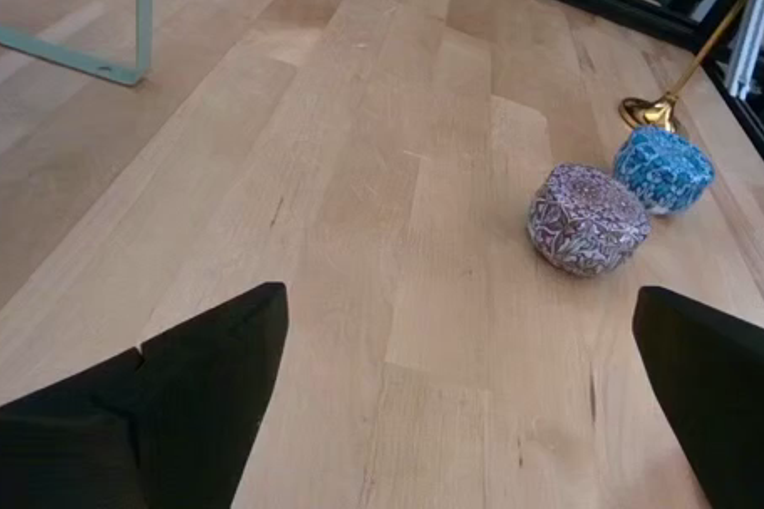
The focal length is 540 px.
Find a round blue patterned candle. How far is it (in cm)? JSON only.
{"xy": [662, 166], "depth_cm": 36.7}
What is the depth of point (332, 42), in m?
0.42
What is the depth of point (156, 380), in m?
0.07
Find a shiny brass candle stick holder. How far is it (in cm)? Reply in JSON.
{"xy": [644, 113], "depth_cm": 49.2}
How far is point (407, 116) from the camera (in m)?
0.38
